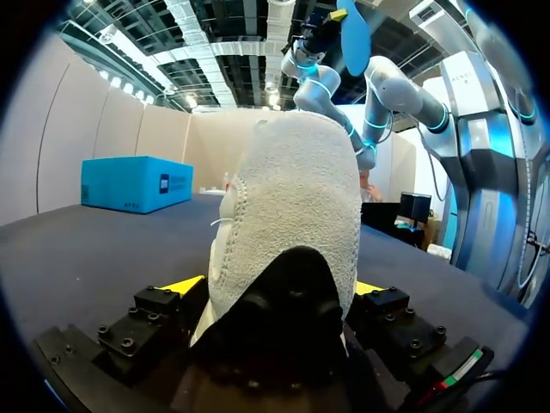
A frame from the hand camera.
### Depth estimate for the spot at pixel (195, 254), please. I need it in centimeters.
21.4 cm

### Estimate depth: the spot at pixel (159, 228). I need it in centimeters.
28.7 cm

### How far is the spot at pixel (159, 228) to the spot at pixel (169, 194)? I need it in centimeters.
25.0 cm

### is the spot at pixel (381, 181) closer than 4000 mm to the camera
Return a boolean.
true

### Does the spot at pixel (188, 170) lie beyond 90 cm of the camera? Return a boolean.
false

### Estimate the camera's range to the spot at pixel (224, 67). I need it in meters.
3.751 m

